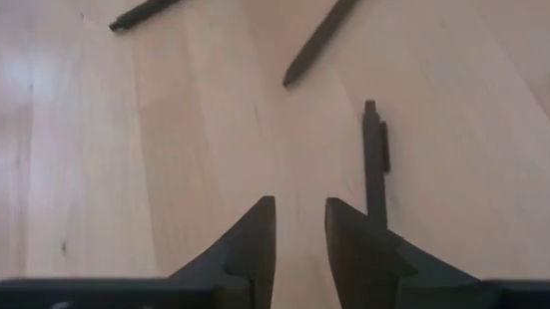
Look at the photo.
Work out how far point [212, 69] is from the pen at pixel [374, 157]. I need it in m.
My estimate is 0.132 m.

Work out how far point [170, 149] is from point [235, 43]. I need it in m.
My estimate is 0.092 m.

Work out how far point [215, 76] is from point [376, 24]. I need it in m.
My estimate is 0.117 m.

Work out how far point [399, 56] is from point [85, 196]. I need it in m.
My estimate is 0.233 m.

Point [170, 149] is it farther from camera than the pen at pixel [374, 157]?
yes

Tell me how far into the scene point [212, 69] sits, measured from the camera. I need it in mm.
Around 238 mm.

